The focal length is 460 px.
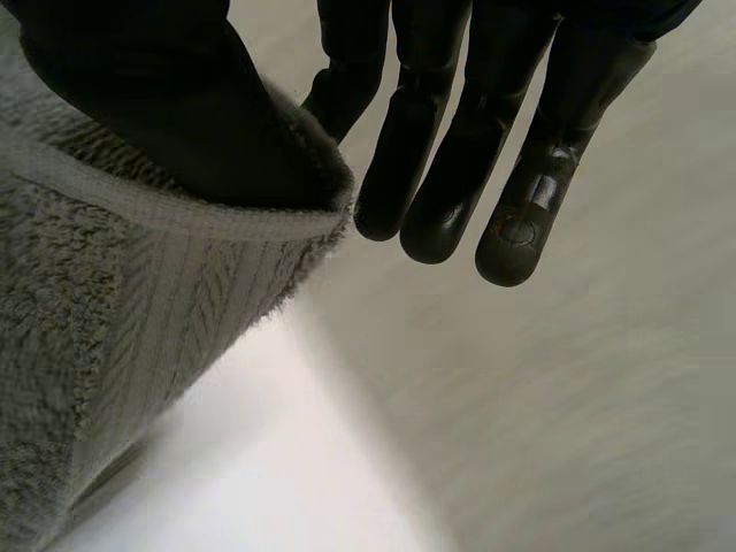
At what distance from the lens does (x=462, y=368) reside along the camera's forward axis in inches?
22.12

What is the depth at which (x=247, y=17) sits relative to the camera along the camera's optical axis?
0.606 metres

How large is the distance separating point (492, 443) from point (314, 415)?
22.7 centimetres

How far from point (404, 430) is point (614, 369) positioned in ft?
0.862

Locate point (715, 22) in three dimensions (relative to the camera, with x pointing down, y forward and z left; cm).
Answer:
(-26.5, 47.7, -37.3)

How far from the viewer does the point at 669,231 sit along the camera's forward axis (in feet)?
1.635

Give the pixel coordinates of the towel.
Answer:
(104, 334)

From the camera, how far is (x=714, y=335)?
494mm

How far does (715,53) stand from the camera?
478 millimetres

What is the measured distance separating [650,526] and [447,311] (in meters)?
0.338

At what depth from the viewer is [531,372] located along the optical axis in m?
0.542

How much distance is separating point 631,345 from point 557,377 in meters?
0.090

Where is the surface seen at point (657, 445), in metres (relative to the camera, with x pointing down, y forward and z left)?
(0.198, 0.513, -0.335)

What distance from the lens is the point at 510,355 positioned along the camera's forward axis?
1.795ft

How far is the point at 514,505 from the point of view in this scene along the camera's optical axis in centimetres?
55.5
